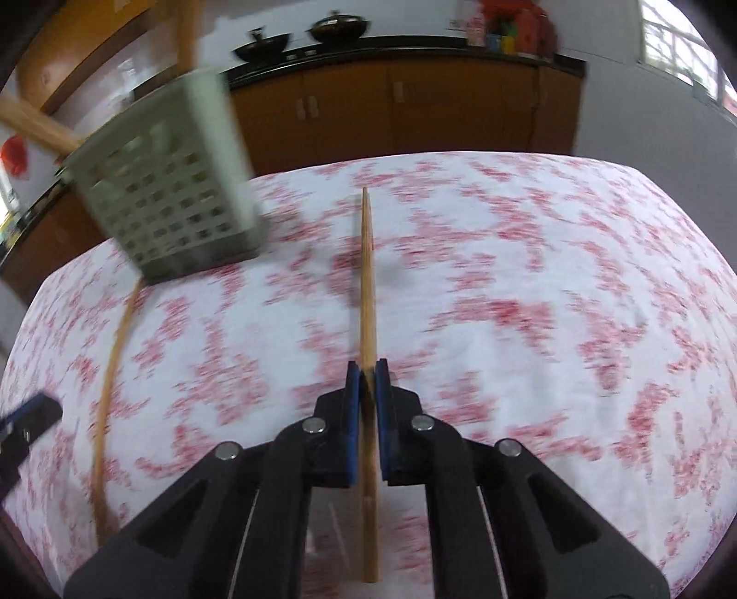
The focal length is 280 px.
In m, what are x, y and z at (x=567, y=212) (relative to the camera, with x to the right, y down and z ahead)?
(0.186, -0.082, 0.207)

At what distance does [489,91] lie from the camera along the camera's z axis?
100.8cm

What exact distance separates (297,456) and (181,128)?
17.5 cm

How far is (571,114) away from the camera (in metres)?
1.054

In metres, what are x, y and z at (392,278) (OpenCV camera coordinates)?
(0.015, -0.013, 0.172)

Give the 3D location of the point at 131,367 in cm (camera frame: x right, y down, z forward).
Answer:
(-16.7, 4.8, 14.4)

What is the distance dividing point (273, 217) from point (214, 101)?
122mm

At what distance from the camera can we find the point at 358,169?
0.915ft

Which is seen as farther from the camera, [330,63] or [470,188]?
[330,63]

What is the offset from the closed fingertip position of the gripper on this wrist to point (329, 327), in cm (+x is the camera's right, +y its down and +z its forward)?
(-2.2, -2.2, 2.4)

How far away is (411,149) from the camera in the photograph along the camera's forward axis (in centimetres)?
125.2

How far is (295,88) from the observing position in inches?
37.09

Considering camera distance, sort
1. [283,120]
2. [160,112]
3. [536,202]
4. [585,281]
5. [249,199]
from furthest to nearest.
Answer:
[283,120] > [536,202] > [249,199] > [585,281] > [160,112]

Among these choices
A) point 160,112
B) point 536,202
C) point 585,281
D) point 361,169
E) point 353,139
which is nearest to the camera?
point 160,112

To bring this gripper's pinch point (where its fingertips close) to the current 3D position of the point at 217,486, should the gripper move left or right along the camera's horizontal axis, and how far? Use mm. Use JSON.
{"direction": "left", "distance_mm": 36}

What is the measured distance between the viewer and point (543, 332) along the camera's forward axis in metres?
0.134

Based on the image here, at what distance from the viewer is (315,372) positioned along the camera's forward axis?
0.136 m

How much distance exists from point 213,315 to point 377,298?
0.108 m

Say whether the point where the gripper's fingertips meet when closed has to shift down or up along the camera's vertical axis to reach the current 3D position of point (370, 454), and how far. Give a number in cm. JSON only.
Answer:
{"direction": "down", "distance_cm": 2.7}

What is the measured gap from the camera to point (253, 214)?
0.199 metres

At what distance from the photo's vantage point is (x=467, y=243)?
18.7 cm

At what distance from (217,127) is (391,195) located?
0.512 ft

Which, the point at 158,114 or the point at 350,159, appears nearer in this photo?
the point at 158,114

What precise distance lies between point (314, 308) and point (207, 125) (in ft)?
0.427

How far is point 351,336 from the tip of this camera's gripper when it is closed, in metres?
0.028

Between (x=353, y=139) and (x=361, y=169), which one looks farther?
(x=353, y=139)

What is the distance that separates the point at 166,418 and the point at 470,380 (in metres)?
0.167
